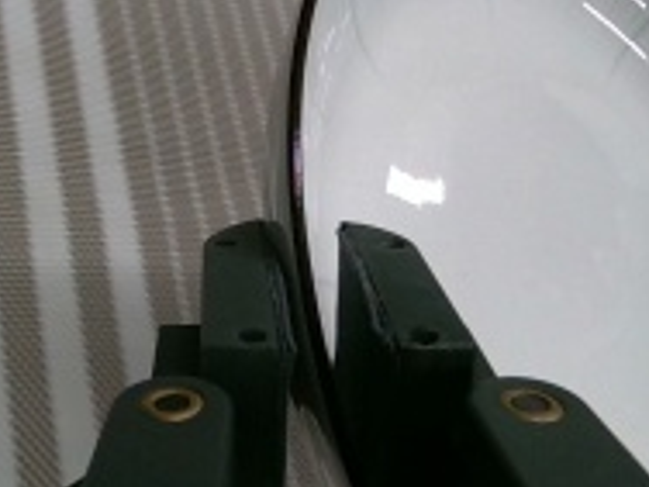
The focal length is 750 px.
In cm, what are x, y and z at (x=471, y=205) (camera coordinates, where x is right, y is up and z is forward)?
(3.0, 0.8, 16.1)

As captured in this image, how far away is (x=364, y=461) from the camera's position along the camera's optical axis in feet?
0.270

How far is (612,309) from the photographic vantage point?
17.9 centimetres

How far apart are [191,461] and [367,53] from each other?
109 mm

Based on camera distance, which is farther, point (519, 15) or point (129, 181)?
point (129, 181)

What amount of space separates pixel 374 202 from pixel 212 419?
7.9 centimetres

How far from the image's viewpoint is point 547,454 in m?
0.065

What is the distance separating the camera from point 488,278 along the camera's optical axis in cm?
15.7

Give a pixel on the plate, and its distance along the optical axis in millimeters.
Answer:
(612, 177), 189 millimeters

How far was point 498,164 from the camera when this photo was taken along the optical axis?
170 mm

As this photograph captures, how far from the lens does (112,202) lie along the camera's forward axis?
22.6cm

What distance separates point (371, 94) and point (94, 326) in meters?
0.107

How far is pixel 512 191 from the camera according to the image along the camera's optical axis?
0.559 feet

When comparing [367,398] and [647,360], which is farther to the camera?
[647,360]

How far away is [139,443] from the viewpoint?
0.062 meters

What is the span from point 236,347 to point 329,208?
0.057m

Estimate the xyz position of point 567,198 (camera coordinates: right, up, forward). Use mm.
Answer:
(55, 10, 180)

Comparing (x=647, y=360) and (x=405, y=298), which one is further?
(x=647, y=360)
